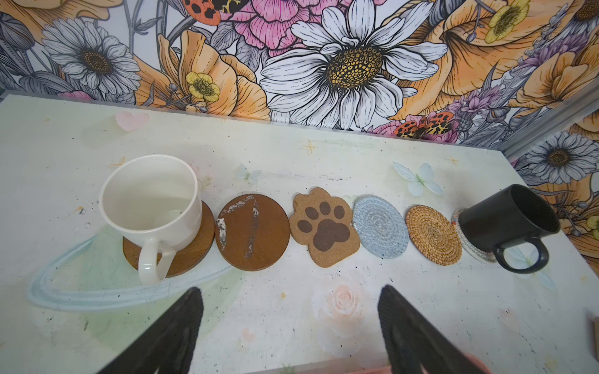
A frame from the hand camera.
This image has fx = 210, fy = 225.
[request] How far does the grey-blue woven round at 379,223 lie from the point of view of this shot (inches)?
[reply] Its depth is about 14.4 in.
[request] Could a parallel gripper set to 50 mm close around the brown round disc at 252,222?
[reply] no
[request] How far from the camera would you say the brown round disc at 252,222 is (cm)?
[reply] I'd say 31.5 cm.
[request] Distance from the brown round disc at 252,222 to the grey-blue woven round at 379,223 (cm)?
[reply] About 21.7 cm.
